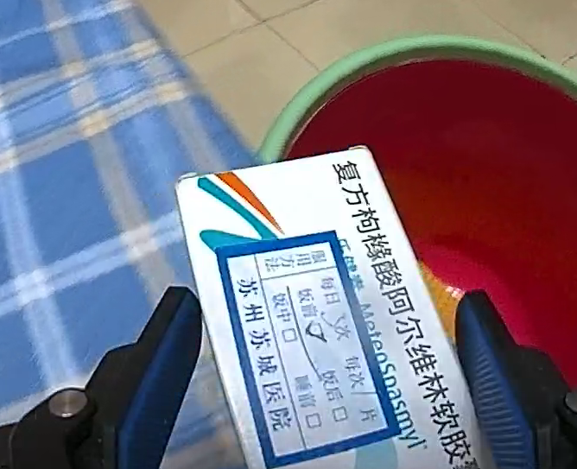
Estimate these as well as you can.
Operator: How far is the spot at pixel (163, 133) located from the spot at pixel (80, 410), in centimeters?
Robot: 16.7 cm
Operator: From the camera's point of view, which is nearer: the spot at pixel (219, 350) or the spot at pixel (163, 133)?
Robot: the spot at pixel (219, 350)
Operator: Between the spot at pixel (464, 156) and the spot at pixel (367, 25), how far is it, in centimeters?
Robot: 90.2 cm
